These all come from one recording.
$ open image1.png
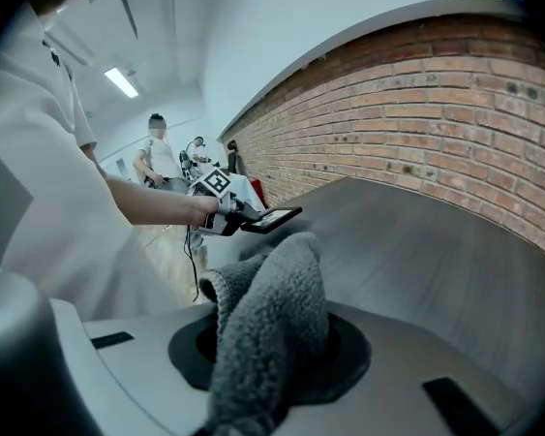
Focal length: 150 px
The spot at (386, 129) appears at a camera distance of 49.1 centimeters.
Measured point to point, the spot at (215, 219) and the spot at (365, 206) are 49.4 centimeters apart.
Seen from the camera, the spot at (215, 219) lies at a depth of 34.2 centimeters.
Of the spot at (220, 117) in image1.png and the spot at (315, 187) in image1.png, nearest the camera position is the spot at (315, 187) in image1.png.
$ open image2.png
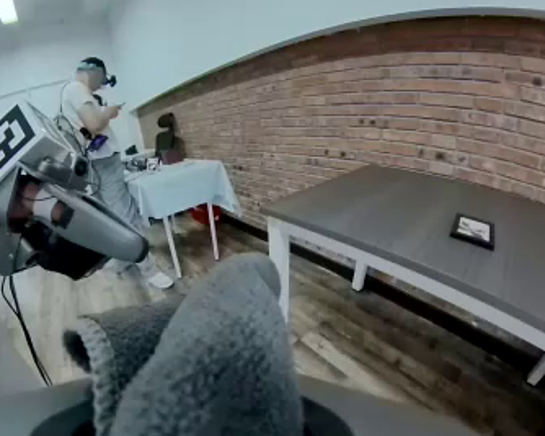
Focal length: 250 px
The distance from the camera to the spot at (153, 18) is 206.8 centimeters.
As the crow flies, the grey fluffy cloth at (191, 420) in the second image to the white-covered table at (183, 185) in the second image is 162.5 centimeters.
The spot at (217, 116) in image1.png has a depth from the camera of 240.6 centimeters.
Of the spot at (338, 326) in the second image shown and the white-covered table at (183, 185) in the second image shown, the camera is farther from the white-covered table at (183, 185) in the second image shown.
